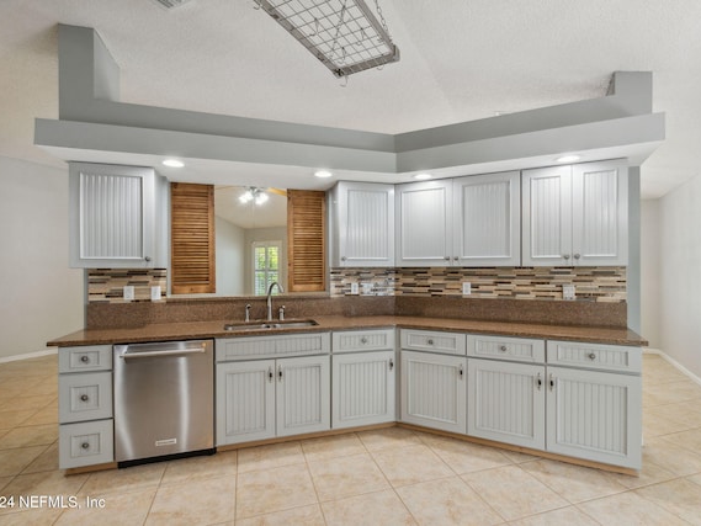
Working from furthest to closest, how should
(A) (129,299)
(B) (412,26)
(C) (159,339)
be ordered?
1. (A) (129,299)
2. (C) (159,339)
3. (B) (412,26)

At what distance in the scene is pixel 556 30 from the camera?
88.2 inches

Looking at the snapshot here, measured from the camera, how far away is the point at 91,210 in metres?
2.92

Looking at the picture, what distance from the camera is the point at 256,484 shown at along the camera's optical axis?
253 cm

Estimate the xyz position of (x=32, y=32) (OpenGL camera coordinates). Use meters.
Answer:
(-1.91, 1.38, -2.50)

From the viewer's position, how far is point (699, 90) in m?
2.71

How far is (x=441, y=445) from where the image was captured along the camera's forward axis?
301 centimetres

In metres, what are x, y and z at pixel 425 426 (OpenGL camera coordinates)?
(0.60, -1.29, -3.18)

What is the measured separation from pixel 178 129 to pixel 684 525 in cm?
386

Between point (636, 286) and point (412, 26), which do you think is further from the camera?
point (636, 286)

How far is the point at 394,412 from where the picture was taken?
3.31m

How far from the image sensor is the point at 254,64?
9.08 feet

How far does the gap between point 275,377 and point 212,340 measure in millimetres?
527

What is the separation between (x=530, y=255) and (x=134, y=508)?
10.1ft

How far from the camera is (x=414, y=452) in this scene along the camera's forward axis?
290 centimetres

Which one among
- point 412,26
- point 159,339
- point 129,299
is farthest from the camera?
point 129,299

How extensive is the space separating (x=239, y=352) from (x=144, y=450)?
2.79 ft

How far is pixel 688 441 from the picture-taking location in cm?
306

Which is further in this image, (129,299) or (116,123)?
(129,299)

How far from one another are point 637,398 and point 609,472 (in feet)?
1.76

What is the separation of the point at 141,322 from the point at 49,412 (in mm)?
1495

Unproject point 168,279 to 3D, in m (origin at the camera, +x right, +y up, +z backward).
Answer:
(-1.54, -0.13, -3.48)
